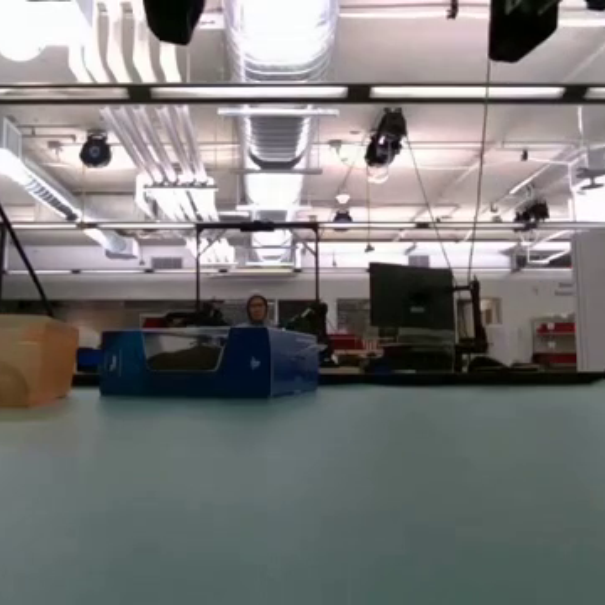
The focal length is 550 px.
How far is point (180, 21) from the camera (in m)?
0.31
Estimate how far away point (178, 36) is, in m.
0.33
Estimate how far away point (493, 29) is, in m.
0.37
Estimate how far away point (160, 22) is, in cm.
31.9
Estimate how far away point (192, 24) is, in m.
0.32
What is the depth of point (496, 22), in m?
0.37
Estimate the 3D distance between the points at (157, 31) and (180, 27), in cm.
1.8
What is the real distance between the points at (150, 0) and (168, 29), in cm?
1.8
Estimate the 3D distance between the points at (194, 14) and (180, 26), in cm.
1.3
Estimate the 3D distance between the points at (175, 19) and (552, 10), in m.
0.23
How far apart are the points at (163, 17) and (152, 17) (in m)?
0.01
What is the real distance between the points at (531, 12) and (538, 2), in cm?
2.1
